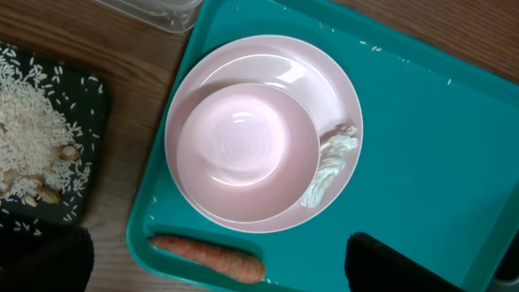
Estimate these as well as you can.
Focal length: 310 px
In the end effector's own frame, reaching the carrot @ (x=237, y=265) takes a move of 1.7cm to the right, 17.7cm down and 14.5cm forward.
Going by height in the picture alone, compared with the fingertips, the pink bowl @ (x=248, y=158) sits higher.
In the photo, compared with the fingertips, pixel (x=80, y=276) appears lower.
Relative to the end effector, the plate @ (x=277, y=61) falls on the right.
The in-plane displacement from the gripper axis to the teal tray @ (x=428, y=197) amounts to 23.2cm to the right and 13.5cm down.
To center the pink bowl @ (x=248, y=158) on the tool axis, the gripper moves 2.7cm to the right and 7.7cm down.
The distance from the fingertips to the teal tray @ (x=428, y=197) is 33.5cm.
